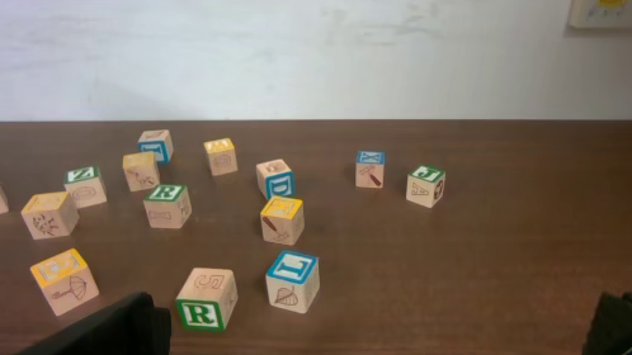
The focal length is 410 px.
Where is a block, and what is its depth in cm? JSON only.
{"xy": [64, 277], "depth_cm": 29.6}
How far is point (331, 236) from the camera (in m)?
0.387
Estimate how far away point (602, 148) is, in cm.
56.1
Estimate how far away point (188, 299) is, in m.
0.280
